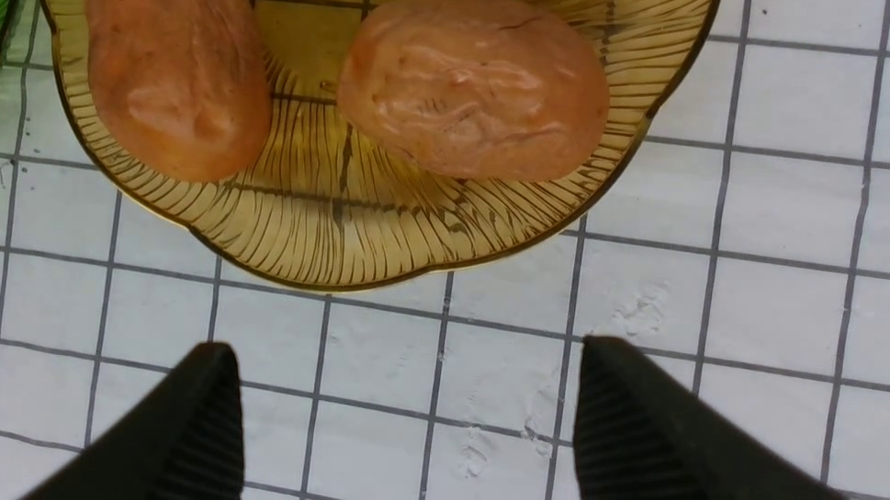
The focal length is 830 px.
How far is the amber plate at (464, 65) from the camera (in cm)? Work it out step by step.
Real size ≈ 23.1 cm
Edge pixels: (55, 65), (690, 65)
Size in pixels = 690 - 55 = 635 px
Distance = focal length × real size / size in pixels = 830 × 23.1 / 635 = 30.2 cm
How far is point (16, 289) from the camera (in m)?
0.36
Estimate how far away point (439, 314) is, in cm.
33.1
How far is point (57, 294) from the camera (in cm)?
36.0
